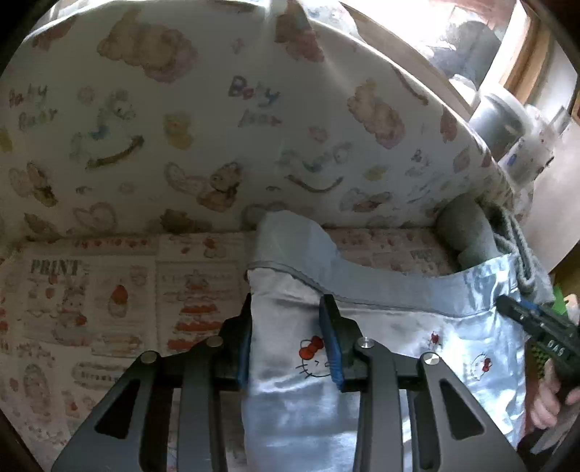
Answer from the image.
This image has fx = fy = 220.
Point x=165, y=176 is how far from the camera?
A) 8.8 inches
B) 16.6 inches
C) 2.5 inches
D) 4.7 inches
D) 4.7 inches
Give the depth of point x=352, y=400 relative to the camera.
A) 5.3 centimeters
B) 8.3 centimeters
B) 8.3 centimeters
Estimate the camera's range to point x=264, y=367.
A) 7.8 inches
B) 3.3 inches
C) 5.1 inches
B) 3.3 inches
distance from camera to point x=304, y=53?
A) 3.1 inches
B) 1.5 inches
A) 3.1 inches
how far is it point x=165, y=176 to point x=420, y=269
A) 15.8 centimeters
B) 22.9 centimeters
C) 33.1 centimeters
B) 22.9 centimeters
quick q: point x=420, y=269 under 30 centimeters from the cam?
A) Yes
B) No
A) Yes
